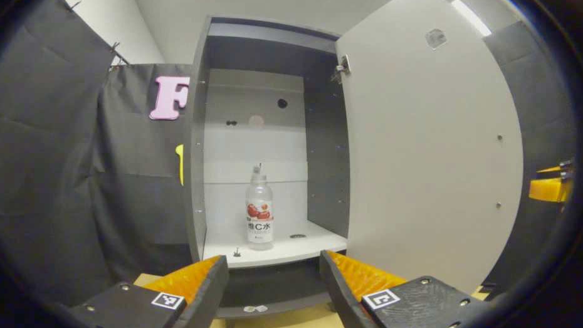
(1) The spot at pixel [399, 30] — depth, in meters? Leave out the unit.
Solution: 0.276
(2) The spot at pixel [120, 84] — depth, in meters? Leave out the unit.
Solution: 0.816
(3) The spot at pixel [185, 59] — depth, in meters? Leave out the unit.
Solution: 2.714
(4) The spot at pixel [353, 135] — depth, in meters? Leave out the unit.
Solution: 0.477
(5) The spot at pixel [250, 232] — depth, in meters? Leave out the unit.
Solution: 0.453
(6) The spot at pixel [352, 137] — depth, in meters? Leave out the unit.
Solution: 0.479
